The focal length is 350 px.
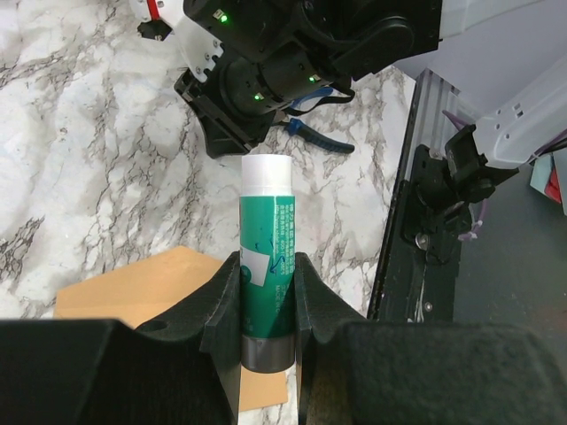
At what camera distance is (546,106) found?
367mm

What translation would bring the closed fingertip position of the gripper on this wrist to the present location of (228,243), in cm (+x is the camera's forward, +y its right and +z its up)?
(25.8, -6.2, -1.3)

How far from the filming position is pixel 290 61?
0.268 meters

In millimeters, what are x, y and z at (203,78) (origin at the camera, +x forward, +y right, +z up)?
(315, -76, 126)

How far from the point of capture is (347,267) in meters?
0.464

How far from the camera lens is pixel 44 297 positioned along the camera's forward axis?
316 mm

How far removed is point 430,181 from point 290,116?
0.235 m

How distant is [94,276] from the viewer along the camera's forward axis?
0.337 metres

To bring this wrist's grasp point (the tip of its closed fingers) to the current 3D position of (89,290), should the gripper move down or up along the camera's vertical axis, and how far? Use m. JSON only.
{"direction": "down", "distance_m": 0.052}

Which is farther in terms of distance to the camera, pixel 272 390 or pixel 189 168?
pixel 189 168

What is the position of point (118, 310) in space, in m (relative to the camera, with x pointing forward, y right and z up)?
(0.333, -0.163, -0.090)

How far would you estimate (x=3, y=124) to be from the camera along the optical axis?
355 millimetres

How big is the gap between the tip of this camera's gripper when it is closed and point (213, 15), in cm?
17.4

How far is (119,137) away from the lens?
0.401 meters

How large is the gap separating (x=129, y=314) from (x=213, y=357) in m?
0.298

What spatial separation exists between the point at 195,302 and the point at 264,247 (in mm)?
31

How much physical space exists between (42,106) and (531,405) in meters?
0.474

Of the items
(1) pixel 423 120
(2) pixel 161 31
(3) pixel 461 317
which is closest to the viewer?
(2) pixel 161 31

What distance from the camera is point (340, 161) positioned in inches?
20.87

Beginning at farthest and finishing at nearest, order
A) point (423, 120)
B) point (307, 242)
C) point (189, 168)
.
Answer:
point (423, 120) > point (307, 242) > point (189, 168)

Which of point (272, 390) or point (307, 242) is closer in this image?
point (272, 390)

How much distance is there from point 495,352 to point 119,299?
36.3cm

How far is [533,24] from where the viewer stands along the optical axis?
58.5 cm

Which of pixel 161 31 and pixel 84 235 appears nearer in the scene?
pixel 161 31

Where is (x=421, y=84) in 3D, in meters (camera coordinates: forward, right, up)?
(0.694, 0.271, 0.266)

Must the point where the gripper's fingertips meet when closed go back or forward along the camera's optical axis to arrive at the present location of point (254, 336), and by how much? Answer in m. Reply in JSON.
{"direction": "back", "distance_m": 0.033}

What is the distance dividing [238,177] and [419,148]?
34.3 cm
